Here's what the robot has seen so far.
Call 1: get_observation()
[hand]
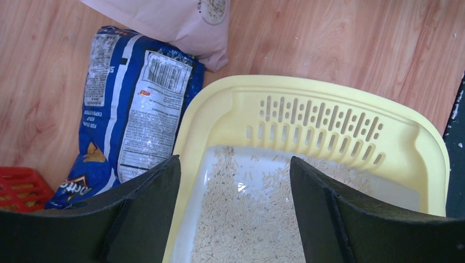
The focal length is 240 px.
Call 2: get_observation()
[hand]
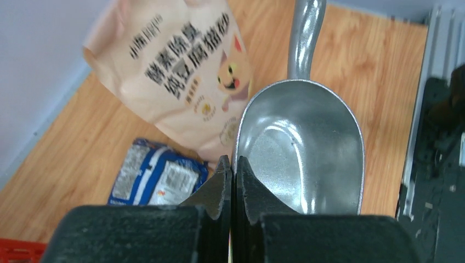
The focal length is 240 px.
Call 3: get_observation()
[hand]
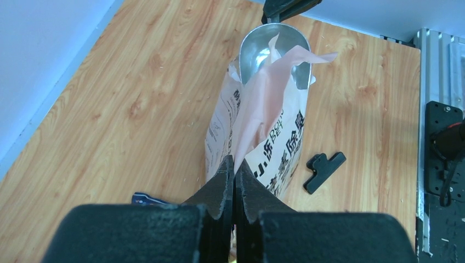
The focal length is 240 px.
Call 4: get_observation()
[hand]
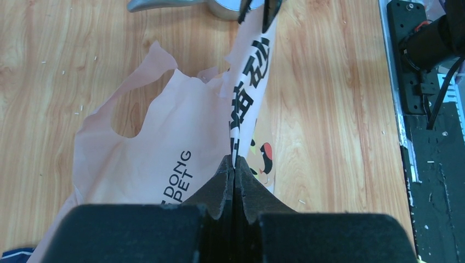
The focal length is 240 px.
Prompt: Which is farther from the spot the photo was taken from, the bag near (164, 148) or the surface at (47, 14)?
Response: The surface at (47, 14) is further away.

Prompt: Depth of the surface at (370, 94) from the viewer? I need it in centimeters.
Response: Roughly 36.3 cm from the viewpoint.

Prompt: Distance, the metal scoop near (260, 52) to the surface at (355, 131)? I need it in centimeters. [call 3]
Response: Roughly 30.0 cm in a straight line.

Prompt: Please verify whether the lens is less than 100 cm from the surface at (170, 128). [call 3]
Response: Yep.

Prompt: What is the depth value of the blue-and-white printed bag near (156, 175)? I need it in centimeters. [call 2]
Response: Around 40.2 cm.

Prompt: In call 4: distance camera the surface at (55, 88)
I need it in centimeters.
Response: The camera is 27.3 cm from the surface at (55, 88).

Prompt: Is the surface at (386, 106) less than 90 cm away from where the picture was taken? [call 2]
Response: Yep.

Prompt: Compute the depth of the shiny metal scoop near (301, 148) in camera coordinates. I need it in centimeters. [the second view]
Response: Maybe 16.3 cm.

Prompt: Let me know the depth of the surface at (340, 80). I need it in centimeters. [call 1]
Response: It's about 32.4 cm away.

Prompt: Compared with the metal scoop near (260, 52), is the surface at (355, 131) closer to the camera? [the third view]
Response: Nope.

